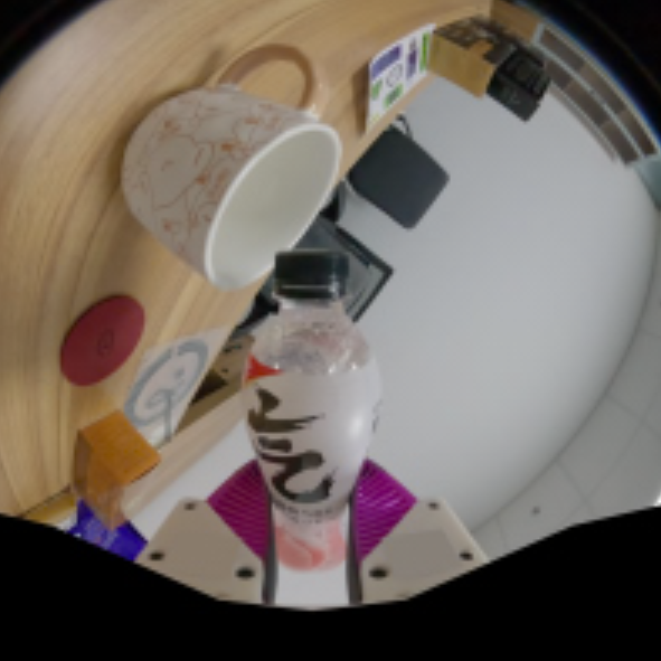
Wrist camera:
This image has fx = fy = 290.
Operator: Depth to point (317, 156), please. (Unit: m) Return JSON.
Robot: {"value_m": 0.13}
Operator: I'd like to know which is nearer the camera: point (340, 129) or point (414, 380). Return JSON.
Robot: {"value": "point (340, 129)"}
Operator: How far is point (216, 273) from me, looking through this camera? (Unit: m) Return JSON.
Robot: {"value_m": 0.12}
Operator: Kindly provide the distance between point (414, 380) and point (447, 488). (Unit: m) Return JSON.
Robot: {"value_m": 0.82}
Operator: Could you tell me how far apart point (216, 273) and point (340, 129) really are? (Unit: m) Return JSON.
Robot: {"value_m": 0.27}
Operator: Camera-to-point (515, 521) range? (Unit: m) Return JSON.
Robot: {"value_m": 1.34}
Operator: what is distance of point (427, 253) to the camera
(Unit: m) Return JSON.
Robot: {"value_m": 1.43}
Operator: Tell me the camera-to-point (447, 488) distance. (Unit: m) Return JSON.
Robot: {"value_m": 1.60}
